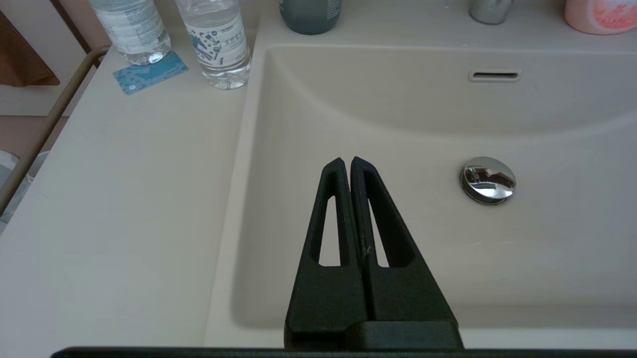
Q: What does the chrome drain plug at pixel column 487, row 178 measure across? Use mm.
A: 67mm
